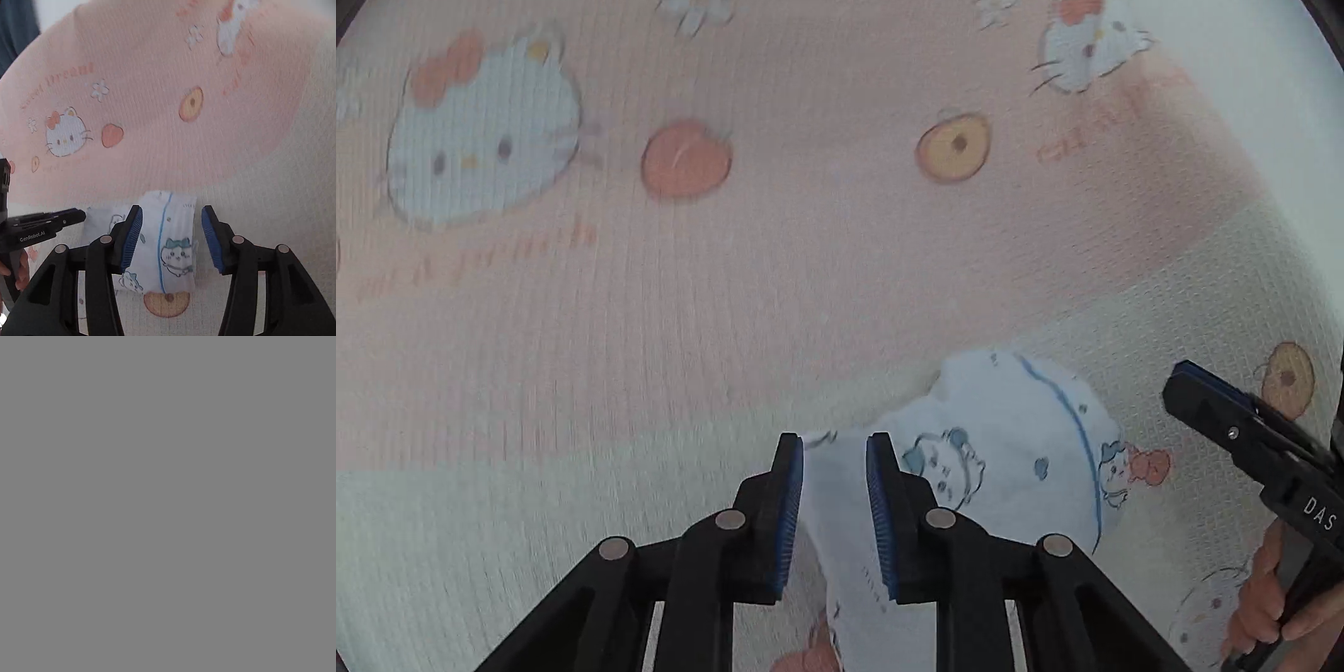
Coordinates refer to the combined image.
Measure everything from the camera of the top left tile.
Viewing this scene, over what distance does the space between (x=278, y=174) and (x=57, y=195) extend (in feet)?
1.366

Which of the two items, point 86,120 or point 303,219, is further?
point 86,120

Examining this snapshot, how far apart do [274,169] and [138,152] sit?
0.238 m

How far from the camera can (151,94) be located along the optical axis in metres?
0.316

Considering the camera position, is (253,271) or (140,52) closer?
(253,271)

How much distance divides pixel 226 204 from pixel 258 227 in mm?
51

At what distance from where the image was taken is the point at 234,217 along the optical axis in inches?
6.63

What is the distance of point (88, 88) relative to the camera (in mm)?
318

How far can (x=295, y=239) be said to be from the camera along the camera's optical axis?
126 millimetres

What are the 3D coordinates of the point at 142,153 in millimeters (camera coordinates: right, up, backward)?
(-49, 28, -297)

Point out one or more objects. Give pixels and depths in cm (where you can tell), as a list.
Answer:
- garment (173, 240)
- cover (144, 154): 29.1 cm

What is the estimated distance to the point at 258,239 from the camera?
143mm

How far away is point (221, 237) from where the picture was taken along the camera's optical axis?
7.8 centimetres

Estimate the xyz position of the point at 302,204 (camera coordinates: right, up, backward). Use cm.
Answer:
(17.5, -4.6, -14.9)

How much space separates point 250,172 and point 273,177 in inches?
1.39

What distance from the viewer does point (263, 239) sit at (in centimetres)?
14.1

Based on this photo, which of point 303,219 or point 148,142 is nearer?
point 303,219

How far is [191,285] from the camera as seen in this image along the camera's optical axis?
0.411ft
